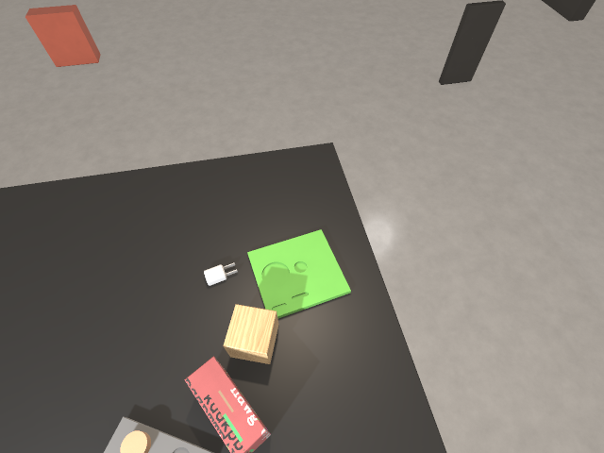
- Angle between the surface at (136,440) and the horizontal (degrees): 0°
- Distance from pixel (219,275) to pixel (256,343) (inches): 5.5 in
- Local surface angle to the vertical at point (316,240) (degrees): 90°
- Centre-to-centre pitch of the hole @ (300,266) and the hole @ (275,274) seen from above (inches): 1.6 in
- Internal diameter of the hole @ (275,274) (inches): 1.7 in
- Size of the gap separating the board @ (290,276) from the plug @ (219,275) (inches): 0.9 in
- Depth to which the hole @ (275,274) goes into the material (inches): 0.2 in
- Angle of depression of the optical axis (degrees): 56°
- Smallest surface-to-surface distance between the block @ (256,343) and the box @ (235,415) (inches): 0.6 in
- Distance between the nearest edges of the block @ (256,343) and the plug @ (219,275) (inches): 2.7 in
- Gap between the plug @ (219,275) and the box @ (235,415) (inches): 4.9 in
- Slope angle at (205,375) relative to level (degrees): 0°
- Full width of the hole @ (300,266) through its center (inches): 0.8 in
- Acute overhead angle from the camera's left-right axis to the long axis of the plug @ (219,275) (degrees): 24°
